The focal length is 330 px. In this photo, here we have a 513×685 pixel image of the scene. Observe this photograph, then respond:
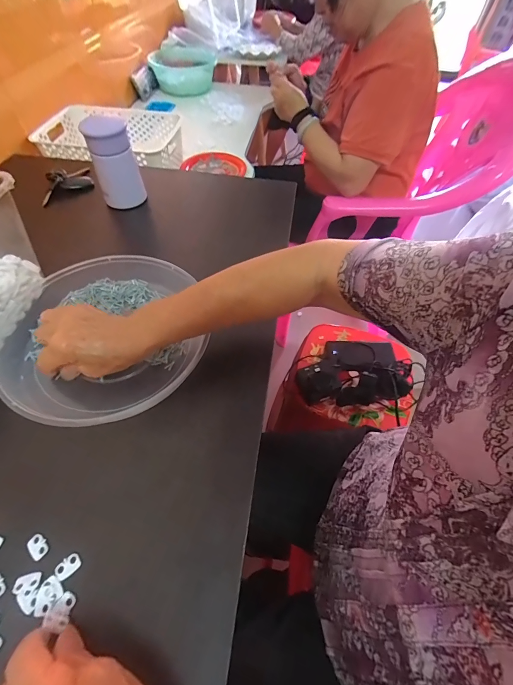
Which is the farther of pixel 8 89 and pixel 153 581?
pixel 8 89

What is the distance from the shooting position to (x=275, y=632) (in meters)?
0.401

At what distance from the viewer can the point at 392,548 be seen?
0.263 metres

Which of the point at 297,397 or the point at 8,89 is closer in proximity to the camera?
the point at 297,397

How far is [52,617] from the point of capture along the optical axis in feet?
0.812

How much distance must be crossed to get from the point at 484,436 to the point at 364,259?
160 mm

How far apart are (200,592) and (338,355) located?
0.553 metres

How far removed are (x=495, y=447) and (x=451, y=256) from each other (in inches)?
5.00

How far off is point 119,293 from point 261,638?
463 mm

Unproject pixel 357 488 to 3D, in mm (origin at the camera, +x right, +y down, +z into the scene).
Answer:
(115, 165, 372)

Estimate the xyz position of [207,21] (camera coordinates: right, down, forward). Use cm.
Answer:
(-22.3, -145.8, 145.6)

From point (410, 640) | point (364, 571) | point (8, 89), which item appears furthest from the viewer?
point (8, 89)

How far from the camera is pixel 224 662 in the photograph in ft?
0.776

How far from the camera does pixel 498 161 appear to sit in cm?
74.6

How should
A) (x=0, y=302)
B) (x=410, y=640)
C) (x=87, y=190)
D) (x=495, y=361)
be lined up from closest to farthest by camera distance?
(x=495, y=361) → (x=410, y=640) → (x=0, y=302) → (x=87, y=190)

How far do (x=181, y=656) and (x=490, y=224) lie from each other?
3.288 ft

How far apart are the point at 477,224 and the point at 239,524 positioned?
0.959m

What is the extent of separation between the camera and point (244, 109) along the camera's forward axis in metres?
1.061

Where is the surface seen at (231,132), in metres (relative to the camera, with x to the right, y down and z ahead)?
(-0.082, -0.701, 1.073)

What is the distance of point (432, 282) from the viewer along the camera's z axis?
0.760 feet

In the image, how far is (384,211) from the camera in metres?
0.821

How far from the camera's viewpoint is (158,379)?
1.230 ft

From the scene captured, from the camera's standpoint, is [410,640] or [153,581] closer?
[410,640]
